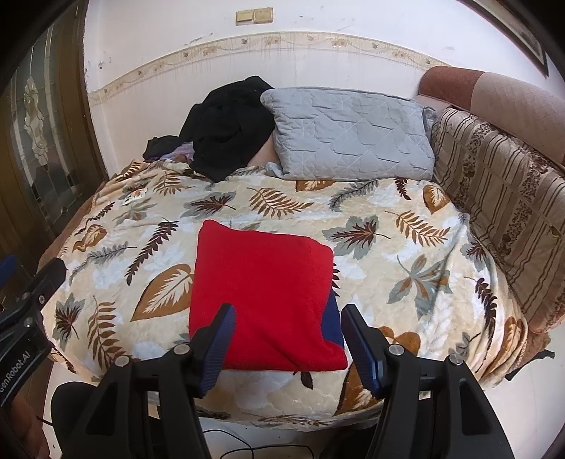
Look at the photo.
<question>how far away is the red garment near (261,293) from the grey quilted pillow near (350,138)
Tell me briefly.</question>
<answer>Approximately 55.3 centimeters.</answer>
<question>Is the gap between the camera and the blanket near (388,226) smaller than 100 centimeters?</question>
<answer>yes</answer>
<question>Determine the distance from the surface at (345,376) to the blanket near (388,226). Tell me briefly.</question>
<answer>Around 36.6 centimeters, point to point.</answer>
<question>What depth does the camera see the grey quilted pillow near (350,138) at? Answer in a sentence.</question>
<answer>It's about 59.0 centimeters away.</answer>
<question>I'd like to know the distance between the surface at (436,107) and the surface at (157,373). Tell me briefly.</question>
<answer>About 101.3 centimeters, straight-line.</answer>
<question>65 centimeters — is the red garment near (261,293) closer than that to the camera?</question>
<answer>yes</answer>
